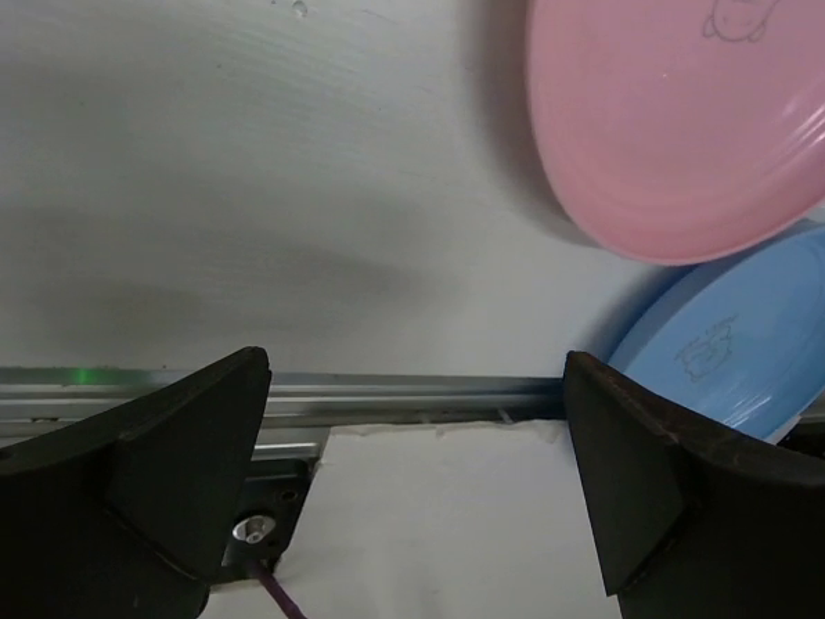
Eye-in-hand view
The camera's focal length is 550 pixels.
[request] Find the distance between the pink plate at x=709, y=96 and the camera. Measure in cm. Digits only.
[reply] 21.0
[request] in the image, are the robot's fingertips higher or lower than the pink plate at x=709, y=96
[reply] Lower
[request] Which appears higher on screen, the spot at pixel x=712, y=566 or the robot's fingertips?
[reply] The robot's fingertips
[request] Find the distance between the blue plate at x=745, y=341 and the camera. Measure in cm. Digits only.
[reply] 33.3
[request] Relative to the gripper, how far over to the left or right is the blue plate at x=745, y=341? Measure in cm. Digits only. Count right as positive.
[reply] 19.8
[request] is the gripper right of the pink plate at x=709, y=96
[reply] No
